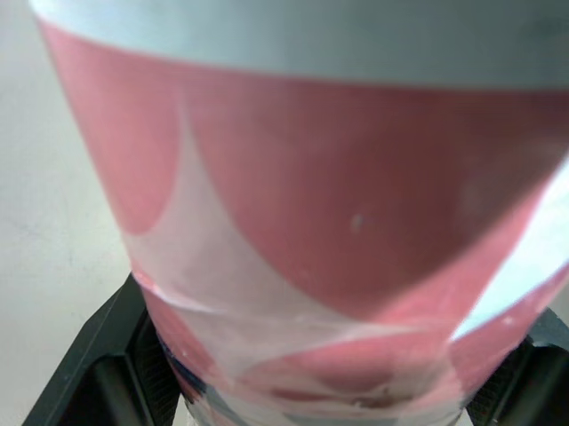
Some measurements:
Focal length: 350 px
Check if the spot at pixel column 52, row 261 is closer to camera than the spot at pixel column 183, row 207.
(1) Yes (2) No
2
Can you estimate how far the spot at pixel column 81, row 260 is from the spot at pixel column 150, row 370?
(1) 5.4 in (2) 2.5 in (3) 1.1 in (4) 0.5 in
2
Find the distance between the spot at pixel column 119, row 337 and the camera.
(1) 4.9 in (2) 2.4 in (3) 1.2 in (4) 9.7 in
2
